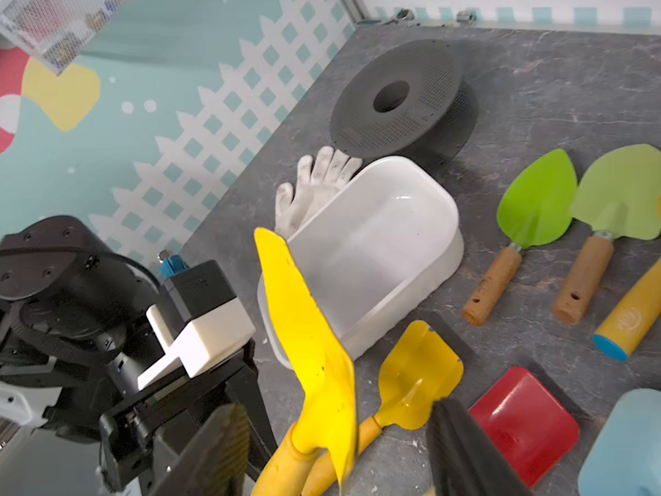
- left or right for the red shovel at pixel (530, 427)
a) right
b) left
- a) right
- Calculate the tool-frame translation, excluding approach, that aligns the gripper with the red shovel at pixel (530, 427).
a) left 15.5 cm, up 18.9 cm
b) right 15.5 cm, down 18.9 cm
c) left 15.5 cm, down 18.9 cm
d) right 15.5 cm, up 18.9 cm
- b) right 15.5 cm, down 18.9 cm
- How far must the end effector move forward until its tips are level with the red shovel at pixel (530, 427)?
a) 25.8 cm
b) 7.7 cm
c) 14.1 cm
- c) 14.1 cm
